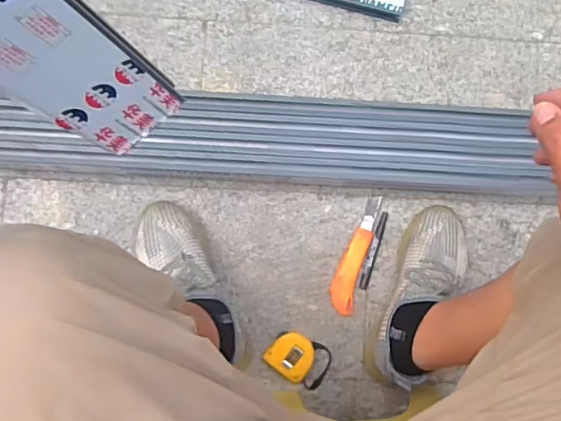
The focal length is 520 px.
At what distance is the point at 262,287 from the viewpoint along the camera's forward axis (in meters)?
0.85

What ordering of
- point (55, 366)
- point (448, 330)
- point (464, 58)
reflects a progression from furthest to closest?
1. point (464, 58)
2. point (448, 330)
3. point (55, 366)

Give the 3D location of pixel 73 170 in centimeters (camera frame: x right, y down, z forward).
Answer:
(-33.4, -6.7, 88.6)

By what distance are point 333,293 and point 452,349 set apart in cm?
24.7

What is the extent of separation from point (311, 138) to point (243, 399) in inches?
20.09

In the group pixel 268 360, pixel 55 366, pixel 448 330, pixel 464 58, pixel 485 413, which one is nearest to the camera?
pixel 55 366

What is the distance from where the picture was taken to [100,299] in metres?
0.34

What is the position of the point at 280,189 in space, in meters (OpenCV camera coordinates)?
(0.003, -0.036, 0.869)

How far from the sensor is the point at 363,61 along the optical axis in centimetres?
89.7

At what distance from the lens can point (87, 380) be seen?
32.9cm

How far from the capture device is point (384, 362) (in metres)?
0.75

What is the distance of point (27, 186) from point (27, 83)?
0.56 m

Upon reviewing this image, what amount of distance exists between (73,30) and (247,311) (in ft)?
1.84

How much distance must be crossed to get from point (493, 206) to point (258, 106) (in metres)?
0.43

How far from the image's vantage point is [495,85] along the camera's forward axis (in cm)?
87.6

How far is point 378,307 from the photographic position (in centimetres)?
83.5

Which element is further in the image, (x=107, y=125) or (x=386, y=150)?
(x=386, y=150)

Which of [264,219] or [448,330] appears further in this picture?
[264,219]

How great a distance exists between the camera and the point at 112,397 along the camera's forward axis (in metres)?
0.34

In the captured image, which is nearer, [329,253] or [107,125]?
[107,125]

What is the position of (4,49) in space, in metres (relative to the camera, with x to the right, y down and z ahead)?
(-0.179, -0.106, 0.355)

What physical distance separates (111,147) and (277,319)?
0.46 meters

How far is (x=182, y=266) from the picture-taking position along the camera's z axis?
777 millimetres
